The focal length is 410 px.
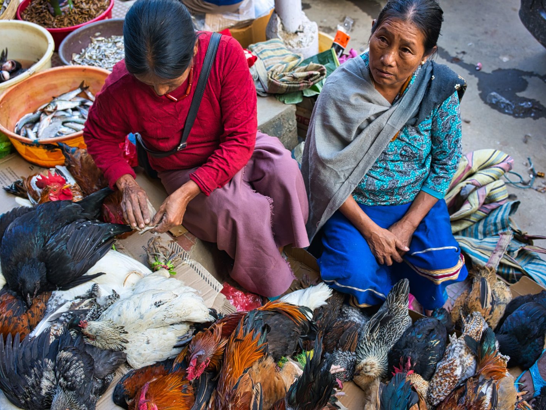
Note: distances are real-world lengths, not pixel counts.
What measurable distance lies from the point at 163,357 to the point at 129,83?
1466mm

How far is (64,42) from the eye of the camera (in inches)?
159

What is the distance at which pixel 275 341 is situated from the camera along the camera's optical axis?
233 centimetres

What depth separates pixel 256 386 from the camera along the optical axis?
79.7 inches

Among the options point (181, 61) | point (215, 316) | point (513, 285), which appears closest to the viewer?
point (181, 61)

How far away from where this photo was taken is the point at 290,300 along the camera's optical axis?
104 inches

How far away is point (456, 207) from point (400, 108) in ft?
4.98

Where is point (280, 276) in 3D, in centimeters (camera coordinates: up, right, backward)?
(-47, 5, -273)

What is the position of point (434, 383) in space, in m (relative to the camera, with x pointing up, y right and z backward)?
(-1.04, 0.95, -2.42)

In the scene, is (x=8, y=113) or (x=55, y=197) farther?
(x=8, y=113)

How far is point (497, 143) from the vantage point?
14.2 ft

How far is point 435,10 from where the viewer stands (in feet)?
6.93

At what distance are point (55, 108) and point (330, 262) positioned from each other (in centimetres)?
258

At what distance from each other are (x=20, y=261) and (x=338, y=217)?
1.94m

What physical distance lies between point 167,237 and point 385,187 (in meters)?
1.46

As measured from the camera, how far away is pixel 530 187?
3936 millimetres

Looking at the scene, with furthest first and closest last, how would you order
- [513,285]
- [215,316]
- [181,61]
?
[513,285] > [215,316] > [181,61]

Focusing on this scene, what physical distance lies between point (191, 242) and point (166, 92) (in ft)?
3.60

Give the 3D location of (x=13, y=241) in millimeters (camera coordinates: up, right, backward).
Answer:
(-207, -1467, -2326)

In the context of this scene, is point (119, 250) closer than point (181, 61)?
No

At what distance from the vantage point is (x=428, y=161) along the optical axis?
2653 millimetres

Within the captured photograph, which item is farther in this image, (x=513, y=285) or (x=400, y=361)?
(x=513, y=285)

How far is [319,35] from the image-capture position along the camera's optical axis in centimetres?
459
